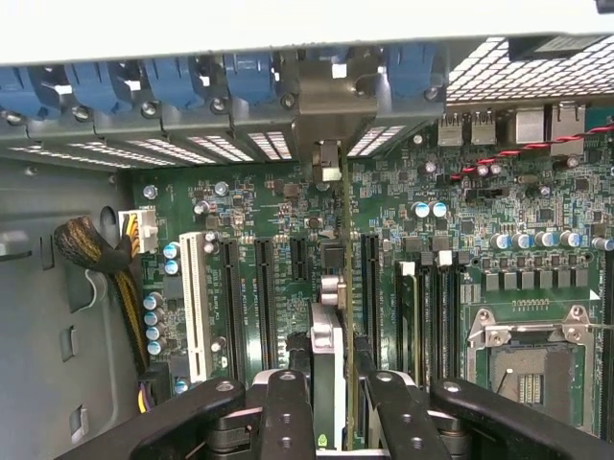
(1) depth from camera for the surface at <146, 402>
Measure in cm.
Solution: 20.0
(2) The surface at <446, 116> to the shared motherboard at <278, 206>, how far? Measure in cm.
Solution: 10.3
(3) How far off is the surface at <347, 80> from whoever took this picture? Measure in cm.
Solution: 10.7
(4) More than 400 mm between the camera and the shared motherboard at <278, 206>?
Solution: Nope.
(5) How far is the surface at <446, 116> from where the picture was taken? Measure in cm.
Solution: 19.8
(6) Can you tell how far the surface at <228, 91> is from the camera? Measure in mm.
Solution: 107
